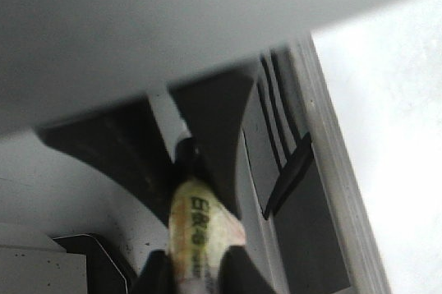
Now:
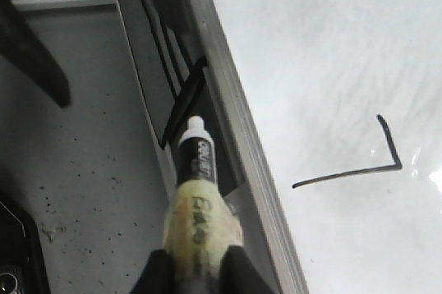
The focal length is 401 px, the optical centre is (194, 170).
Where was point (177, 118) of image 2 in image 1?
[282, 190]
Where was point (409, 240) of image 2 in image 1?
out of view
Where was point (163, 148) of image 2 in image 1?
[266, 218]
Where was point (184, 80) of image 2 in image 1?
[290, 152]
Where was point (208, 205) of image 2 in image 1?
moved
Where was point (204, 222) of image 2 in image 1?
moved
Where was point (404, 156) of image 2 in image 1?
out of view
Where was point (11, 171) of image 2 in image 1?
[122, 225]
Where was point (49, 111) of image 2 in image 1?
hidden
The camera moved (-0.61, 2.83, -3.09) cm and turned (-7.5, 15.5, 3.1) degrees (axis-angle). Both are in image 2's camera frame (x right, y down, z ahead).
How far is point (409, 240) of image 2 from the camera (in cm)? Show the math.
Match in image 1: out of view, so can't triangulate
Estimated depth ≈ 23.7 cm
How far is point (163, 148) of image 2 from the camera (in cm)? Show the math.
Match in image 1: (266, 218)
Lens distortion: small
Without the rotation = (266, 218) rotated by (7.5, -15.5, -3.1) degrees = (157, 164)
Disparity in y = 164 − 148 = 16 px
Pixels from centre = 164 − 170 = -6 px
Depth = (focal length × move down − pixels from centre × move ahead) / disparity = (401 × 2.83 − (-6) × (-3.09)) / 16 = (1134.83 − 18.54) / 16 = 1116.29 / 16 = 69.8 cm
